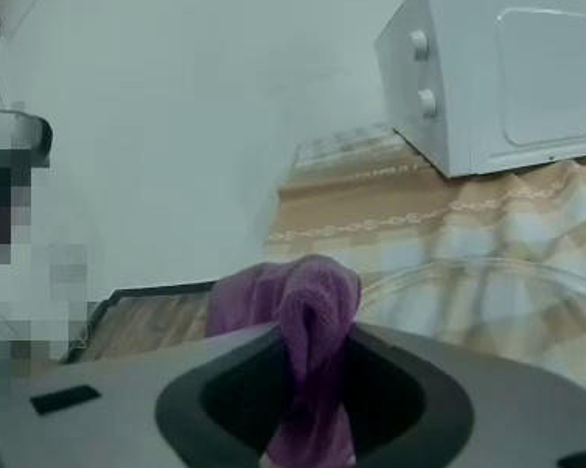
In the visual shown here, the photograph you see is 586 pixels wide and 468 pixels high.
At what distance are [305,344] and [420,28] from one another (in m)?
0.334

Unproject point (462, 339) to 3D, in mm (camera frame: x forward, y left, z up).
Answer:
(121, -105, -70)

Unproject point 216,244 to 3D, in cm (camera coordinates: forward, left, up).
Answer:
(129.6, 42.5, -6.4)

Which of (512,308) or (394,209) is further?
(394,209)

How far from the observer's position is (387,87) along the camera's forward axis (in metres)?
0.495

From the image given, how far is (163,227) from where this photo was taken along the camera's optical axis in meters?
1.282

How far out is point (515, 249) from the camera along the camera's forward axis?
153 mm

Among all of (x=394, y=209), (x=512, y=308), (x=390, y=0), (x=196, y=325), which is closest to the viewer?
(x=512, y=308)

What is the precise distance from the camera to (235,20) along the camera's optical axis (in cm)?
69.4

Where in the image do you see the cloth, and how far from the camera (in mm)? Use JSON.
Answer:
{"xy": [311, 336], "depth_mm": 90}

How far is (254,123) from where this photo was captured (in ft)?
3.018

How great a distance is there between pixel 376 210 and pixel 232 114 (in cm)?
86.5

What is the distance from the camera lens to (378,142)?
1.730ft

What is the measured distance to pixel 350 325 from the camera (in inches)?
3.75

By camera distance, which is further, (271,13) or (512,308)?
(271,13)

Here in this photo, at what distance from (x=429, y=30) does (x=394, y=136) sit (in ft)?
1.253

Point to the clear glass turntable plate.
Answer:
(566, 319)

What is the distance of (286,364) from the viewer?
0.090 m

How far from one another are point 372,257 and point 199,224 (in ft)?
3.852
